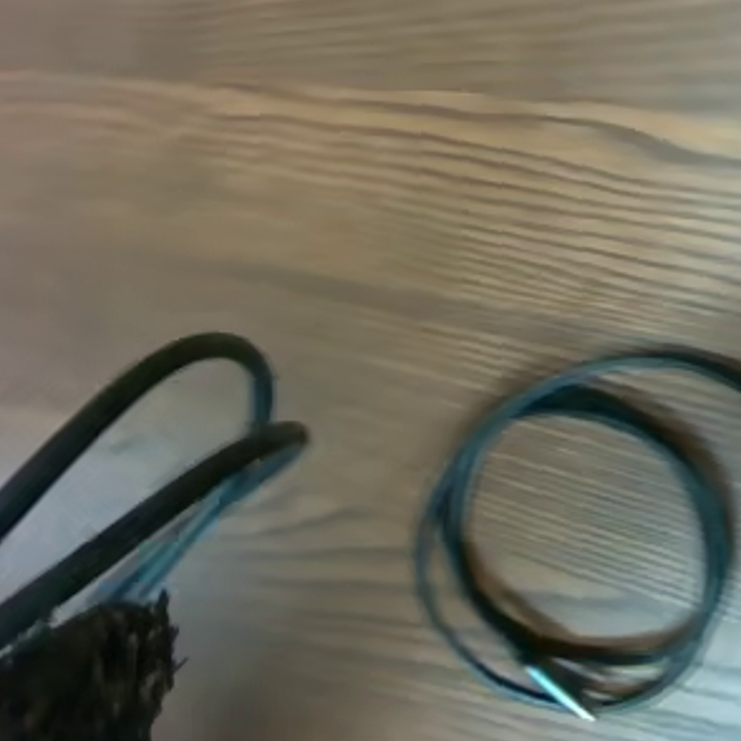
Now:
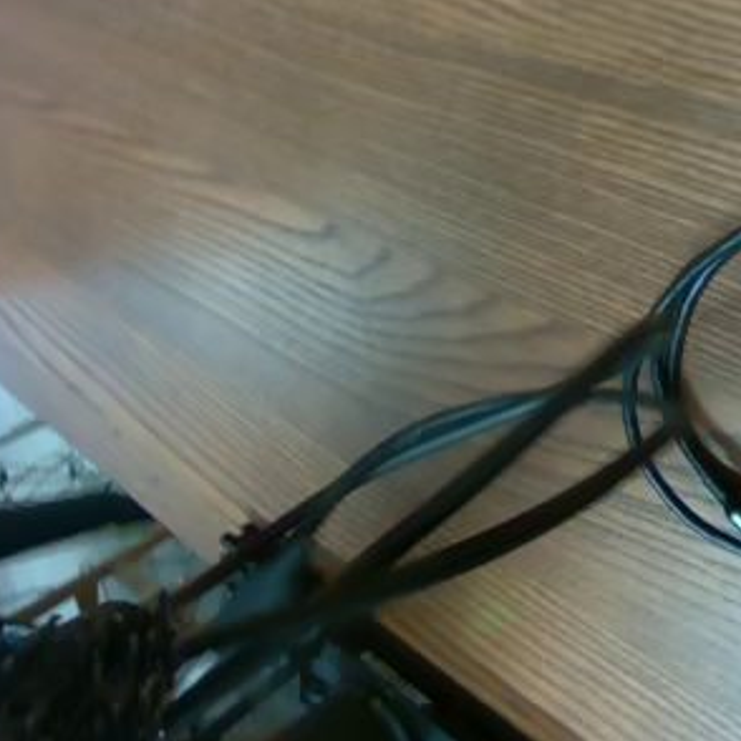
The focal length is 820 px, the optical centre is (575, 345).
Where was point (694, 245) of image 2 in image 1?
[465, 425]
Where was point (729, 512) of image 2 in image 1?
[523, 666]
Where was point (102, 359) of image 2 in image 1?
out of view
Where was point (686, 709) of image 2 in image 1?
out of view
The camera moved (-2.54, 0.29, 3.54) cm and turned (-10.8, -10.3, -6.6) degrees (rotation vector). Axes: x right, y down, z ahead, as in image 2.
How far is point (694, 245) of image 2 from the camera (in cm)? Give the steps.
Match in image 1: (465, 425)
Lens distortion: small
Without the rotation = (465, 425) rotated by (10.8, 10.3, 6.6) degrees = (614, 265)
Disparity in x = 614 - 694 = -80 px
Pixels from centre = 614 - 575 = 39 px
Depth = (focal length · move right - pixels from centre · move ahead) / disparity = (820 · (-2.54) - 39 · 3.54) / (-80) = (-2082.8 - 138.06) / (-80) = -2220.86 / (-80) = 27.8 cm
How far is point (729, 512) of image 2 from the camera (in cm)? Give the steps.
Match in image 1: (523, 666)
Lens distortion: small
Without the rotation = (523, 666) rotated by (10.8, 10.3, 6.6) degrees = (644, 499)
Disparity in x = 644 - 729 = -85 px
Pixels from centre = 644 - 575 = 69 px
Depth = (focal length · move right - pixels from centre · move ahead) / disparity = (820 · (-2.54) - 69 · 3.54) / (-85) = (-2082.8 - 244.26) / (-85) = -2327.06 / (-85) = 27.4 cm
